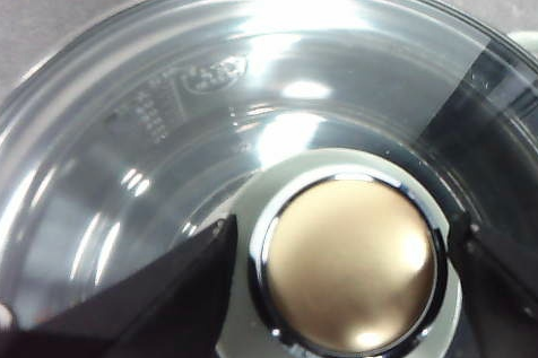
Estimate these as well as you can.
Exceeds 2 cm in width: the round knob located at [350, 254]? yes
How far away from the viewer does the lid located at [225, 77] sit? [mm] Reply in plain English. The distance between the lens and the lid located at [225, 77] is 214 mm.
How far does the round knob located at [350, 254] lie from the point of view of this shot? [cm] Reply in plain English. From the viewpoint of this photo, the round knob located at [350, 254] is 11.6 cm away.
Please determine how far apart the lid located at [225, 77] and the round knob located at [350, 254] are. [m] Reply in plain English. The straight-line distance between the lid located at [225, 77] and the round knob located at [350, 254] is 0.121 m.
